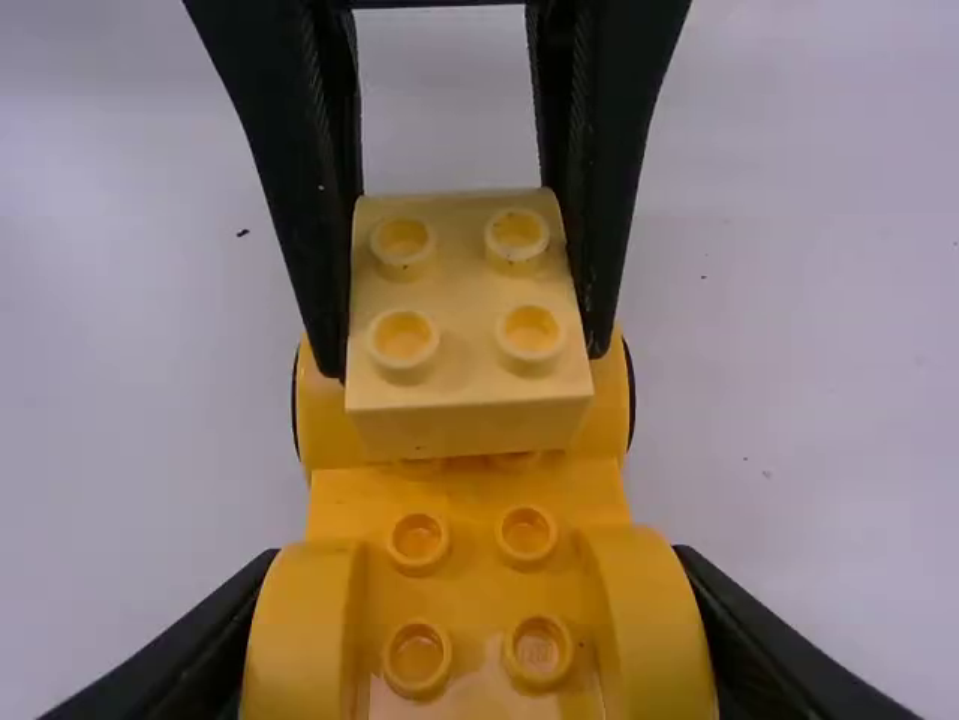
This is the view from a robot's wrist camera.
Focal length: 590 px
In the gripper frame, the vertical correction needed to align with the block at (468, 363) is four centimetres up.
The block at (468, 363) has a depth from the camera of eight centimetres.
